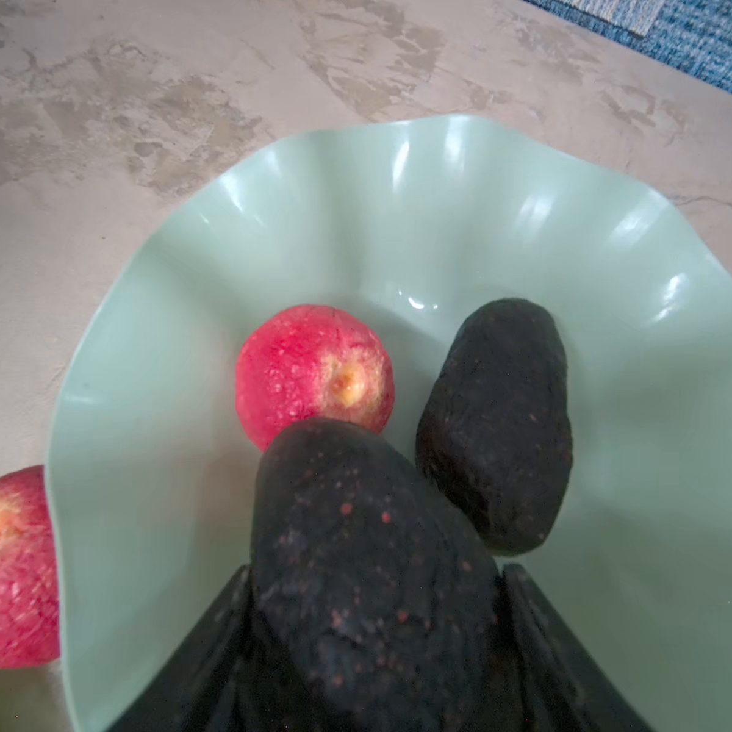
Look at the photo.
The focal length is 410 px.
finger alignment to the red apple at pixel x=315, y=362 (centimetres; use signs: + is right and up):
(-2, 3)
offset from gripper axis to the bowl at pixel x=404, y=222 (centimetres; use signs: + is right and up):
(1, 6)
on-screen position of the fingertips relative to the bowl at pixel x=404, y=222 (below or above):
below
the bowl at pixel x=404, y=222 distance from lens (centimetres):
18
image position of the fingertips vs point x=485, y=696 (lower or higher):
higher
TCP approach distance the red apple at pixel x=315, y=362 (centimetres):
5
